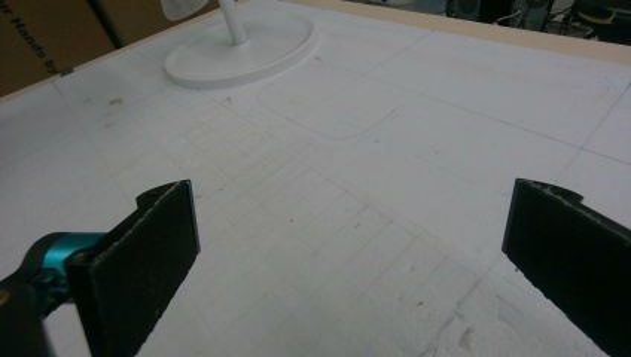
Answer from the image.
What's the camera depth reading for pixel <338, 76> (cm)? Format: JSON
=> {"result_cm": 35.0}
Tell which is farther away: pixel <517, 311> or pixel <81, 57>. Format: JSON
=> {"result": "pixel <81, 57>"}
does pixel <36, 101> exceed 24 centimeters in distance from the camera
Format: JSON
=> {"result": true}
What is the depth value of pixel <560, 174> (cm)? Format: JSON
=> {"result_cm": 20.9}
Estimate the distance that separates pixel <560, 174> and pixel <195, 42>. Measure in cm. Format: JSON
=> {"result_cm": 47.0}
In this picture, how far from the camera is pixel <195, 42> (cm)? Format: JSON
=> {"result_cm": 47.3}
